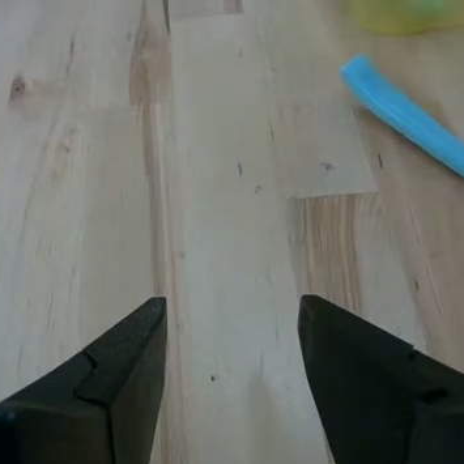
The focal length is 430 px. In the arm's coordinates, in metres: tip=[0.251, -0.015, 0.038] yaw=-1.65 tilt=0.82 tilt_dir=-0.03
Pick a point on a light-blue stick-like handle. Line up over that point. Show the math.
Light-blue stick-like handle: at (379, 96)
Where the gripper would land: (231, 356)
Offset right in the picture: about 0.072 m
Offset up in the picture: about 0.115 m
Picture right, in the arm's axes = (cos(yaw), sin(yaw)) = (cos(-1.65), sin(-1.65)) = (-0.079, -0.997)
Picture up, in the arm's axes = (-sin(yaw), cos(yaw)) = (0.997, -0.079)
Move = offset right * picture right + offset up * picture up = 0.072 * (-0.079, -0.997) + 0.115 * (0.997, -0.079) = (0.109, -0.081) m
Target = tip + move = (0.251, -0.015) + (0.109, -0.081) = (0.360, -0.096) m
Length of the move = sqrt(0.109^2 + (-0.081)^2) = 0.136 m
Lined up before moving (within 0.02 m)? 0.136 >= 0.02, so no
